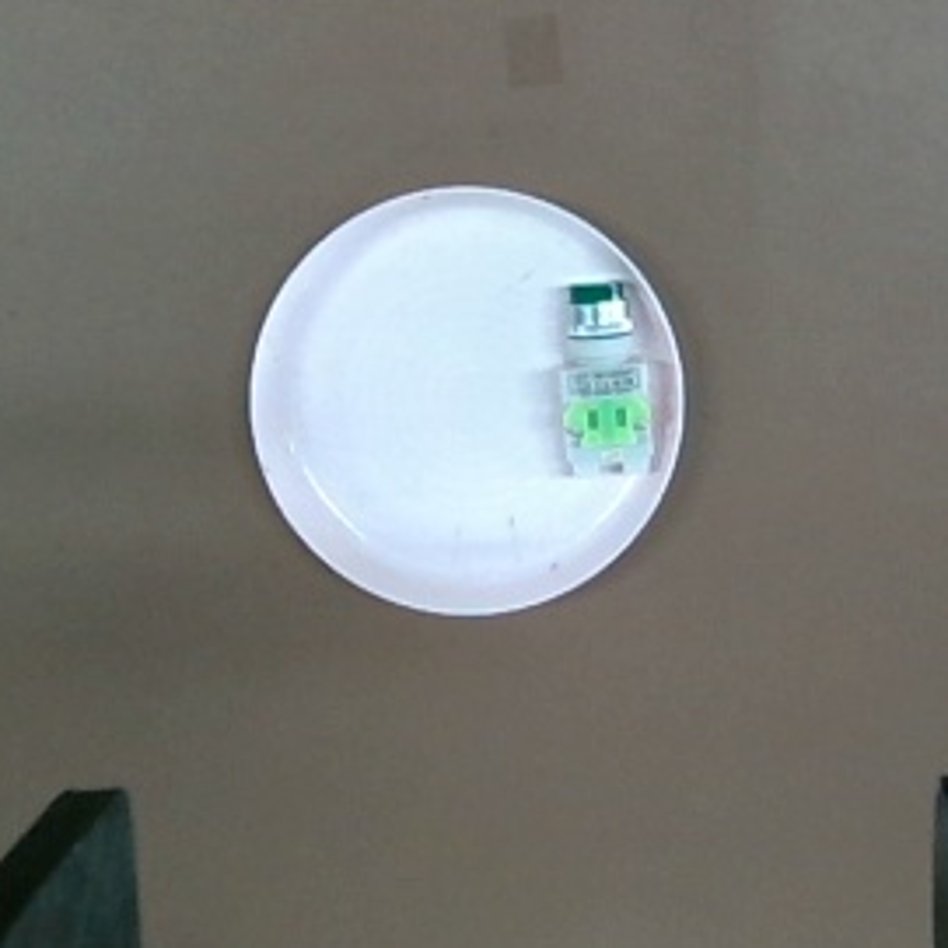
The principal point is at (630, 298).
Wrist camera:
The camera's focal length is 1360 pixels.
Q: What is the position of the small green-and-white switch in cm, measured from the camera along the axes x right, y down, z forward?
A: -1.1, 4.0, 57.2
